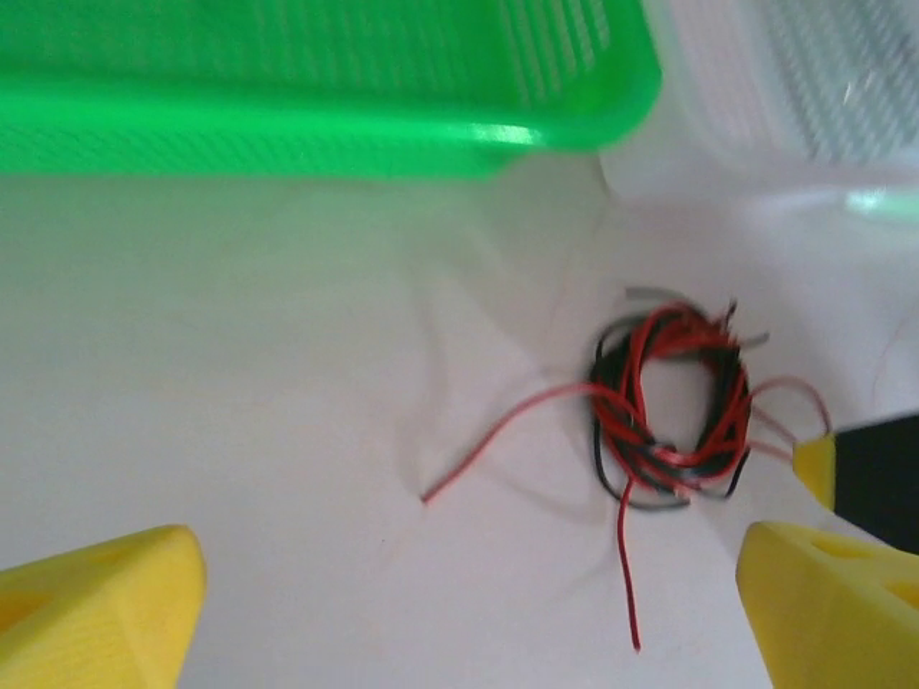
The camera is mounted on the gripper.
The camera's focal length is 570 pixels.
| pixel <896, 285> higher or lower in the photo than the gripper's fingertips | higher |
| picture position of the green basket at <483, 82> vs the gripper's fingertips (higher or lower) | higher |
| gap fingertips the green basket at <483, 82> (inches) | 12.3 |
